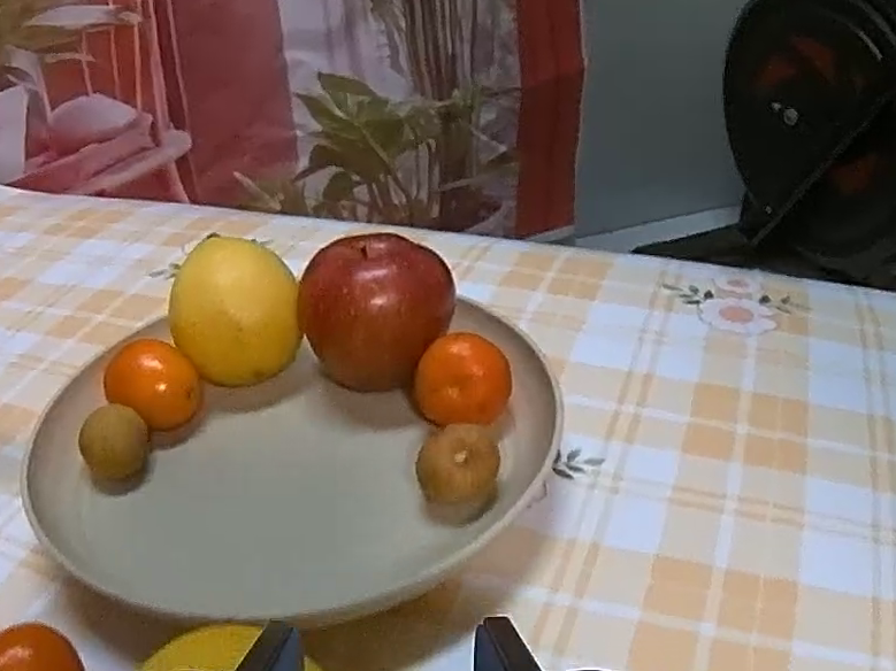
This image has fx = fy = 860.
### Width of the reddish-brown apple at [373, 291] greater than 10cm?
No

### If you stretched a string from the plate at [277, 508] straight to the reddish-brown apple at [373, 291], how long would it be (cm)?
About 9cm

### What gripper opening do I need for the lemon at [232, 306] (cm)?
About 5cm

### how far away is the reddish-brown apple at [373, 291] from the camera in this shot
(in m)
About 0.31m

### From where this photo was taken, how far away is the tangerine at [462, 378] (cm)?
About 31cm

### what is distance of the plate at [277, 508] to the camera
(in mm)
About 299mm

